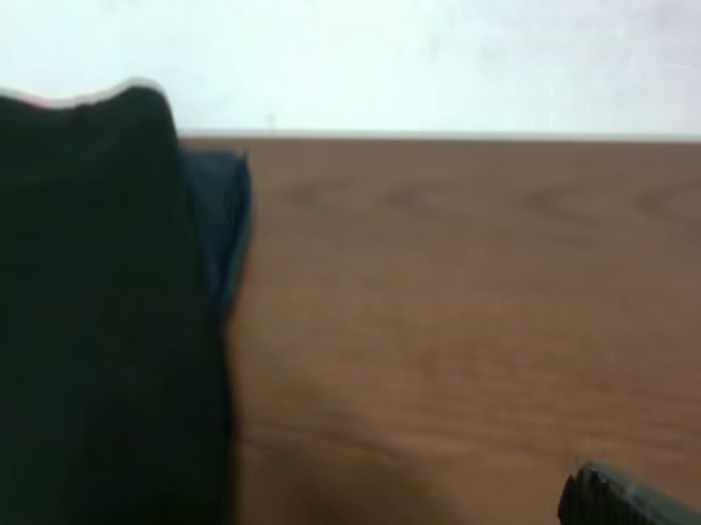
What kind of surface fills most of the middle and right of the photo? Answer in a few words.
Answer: A brown wood-grain surface
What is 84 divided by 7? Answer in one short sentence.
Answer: 84 divided by 7 is 12.
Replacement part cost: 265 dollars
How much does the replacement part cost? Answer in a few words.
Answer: 265 dollars
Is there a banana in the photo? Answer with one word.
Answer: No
Work out how far the spot at [599, 184] is from the camera's viewpoint. Round it.
Answer: approx. 23 in
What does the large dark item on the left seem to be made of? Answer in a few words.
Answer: Cloth or fabric
Going by depth from the camera, is the white wall seen at [516, 26] the nearer one relative to the spot at [161, 414]? Return a boolean.
Answer: false
